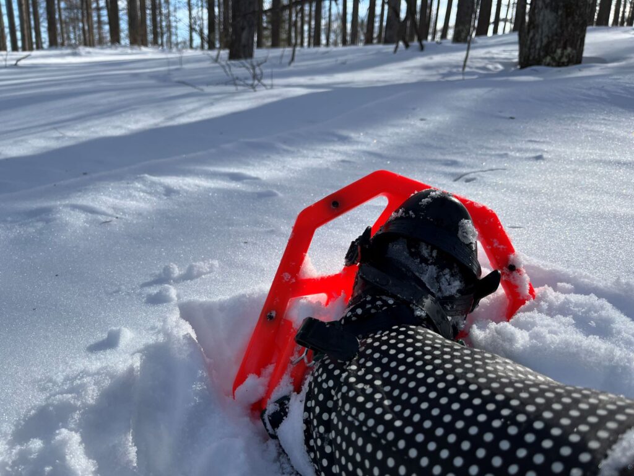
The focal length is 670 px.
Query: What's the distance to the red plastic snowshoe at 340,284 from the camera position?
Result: Estimated at 25.8 in.
